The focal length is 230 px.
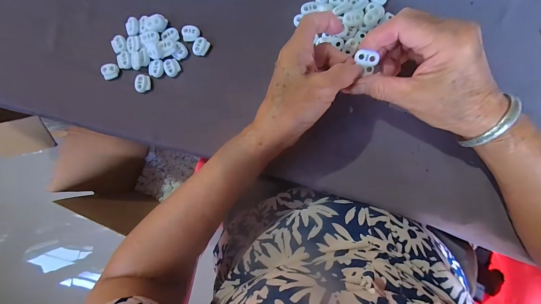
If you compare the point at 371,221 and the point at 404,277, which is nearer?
the point at 404,277

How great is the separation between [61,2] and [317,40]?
0.356 meters

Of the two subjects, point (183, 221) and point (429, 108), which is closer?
point (429, 108)

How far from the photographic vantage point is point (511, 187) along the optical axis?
0.691ft

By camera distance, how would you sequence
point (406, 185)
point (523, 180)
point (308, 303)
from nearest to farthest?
point (308, 303) < point (523, 180) < point (406, 185)

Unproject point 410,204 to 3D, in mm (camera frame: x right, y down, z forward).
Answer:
(159, 59, 265)

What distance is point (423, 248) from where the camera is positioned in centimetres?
25.0

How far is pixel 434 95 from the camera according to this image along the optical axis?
0.636 ft

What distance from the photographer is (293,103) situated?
0.190 m

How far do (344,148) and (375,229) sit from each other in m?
0.093

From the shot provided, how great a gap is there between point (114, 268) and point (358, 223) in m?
0.261

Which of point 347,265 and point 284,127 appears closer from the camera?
point 284,127

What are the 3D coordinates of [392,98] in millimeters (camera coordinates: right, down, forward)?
(111, -48, 211)

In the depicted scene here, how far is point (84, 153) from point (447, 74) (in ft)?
2.582

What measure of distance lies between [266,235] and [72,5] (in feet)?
1.335

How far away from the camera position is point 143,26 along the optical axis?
29.2 centimetres

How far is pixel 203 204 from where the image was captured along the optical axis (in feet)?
0.732

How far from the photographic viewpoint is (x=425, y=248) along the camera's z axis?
9.93 inches

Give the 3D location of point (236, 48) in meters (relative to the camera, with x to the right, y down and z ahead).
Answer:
(-0.062, -0.186, 0.421)

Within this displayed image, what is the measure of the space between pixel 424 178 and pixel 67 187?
760 mm

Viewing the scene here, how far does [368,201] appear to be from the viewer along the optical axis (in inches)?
10.66

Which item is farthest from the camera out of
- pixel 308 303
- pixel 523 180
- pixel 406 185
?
pixel 406 185

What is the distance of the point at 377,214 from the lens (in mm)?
267
